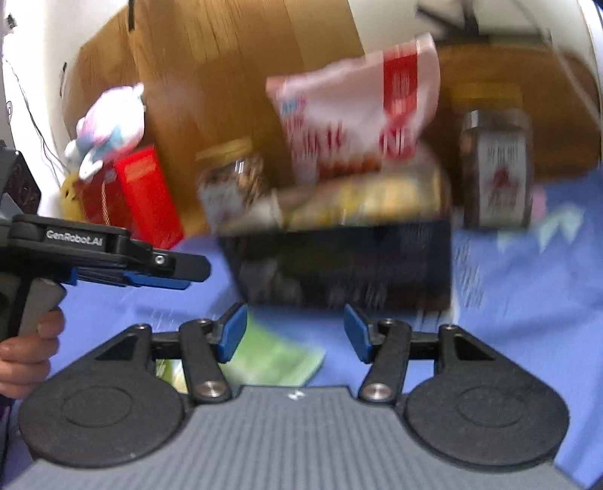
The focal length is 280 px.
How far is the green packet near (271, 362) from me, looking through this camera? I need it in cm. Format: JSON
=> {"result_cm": 18.0}
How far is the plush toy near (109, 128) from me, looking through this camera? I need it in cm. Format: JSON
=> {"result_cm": 36.5}
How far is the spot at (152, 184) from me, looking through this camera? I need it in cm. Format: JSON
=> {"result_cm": 45.6}
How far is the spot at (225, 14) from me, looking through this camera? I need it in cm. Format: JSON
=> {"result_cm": 32.5}
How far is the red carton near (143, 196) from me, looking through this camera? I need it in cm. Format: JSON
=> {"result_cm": 43.8}
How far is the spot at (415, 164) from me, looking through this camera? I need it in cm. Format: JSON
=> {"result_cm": 27.4}
